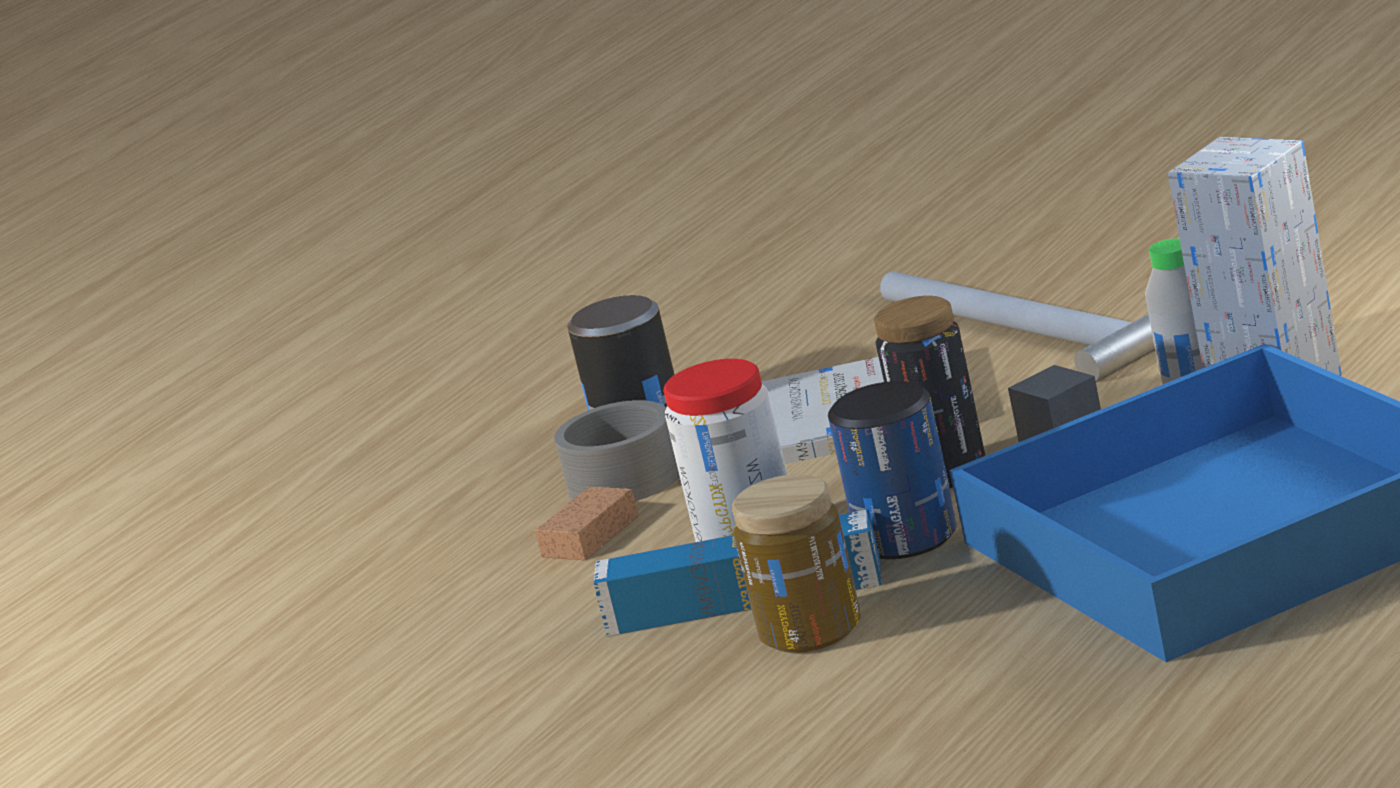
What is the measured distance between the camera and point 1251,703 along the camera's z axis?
2.27 metres

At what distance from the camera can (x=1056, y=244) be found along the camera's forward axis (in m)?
3.10

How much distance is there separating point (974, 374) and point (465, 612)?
18.76 inches

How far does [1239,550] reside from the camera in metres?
2.35

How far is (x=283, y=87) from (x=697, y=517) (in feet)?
5.33

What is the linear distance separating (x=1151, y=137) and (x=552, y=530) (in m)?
0.86

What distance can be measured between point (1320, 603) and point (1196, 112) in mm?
1042

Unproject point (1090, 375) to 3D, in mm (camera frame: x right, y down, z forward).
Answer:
(291, -14, 2698)

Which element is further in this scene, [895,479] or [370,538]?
[370,538]

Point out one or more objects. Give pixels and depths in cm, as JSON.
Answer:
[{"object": "can", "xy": [621, 351], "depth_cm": 283.7}, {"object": "hammer", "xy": [1037, 318], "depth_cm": 290.2}]

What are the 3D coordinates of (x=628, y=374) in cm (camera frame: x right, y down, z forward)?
(-5.6, -1.5, 284.4)

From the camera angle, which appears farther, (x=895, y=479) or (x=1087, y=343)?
(x=1087, y=343)

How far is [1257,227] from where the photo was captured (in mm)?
2614

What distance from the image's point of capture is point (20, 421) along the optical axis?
3263 mm

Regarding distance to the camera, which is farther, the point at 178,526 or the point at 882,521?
the point at 178,526

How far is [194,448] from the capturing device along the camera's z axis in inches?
122.16

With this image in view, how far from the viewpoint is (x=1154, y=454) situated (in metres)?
2.63

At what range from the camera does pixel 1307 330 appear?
2673 mm
